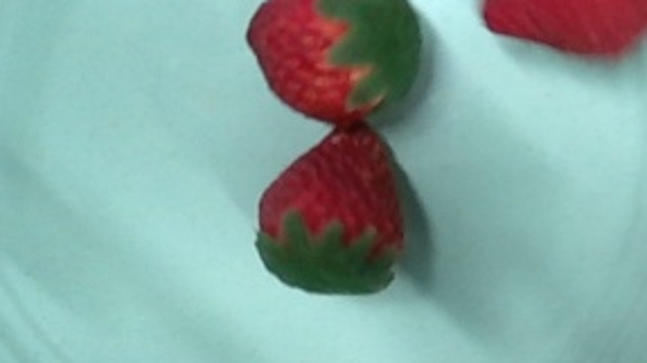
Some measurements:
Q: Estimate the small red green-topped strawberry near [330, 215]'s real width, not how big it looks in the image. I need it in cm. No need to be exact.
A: That'd be about 3 cm.
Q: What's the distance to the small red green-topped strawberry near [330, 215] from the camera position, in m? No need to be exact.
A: 0.17 m from the camera.
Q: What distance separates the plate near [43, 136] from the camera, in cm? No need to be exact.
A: Roughly 20 cm.
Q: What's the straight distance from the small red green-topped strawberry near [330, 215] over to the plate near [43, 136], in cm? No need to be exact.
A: Roughly 8 cm in a straight line.
